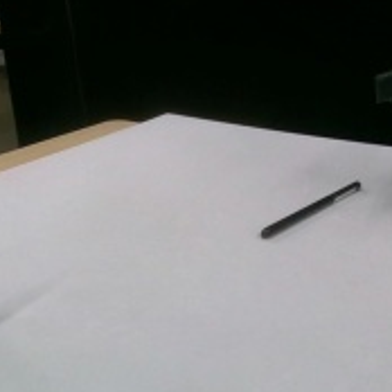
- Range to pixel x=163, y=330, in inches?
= 10.7
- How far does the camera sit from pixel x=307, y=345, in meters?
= 0.270
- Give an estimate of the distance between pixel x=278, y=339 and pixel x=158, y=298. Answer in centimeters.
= 7.5
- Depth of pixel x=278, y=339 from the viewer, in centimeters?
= 27.3
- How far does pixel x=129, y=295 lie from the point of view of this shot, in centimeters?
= 30.0
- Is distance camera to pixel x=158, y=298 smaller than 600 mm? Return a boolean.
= true
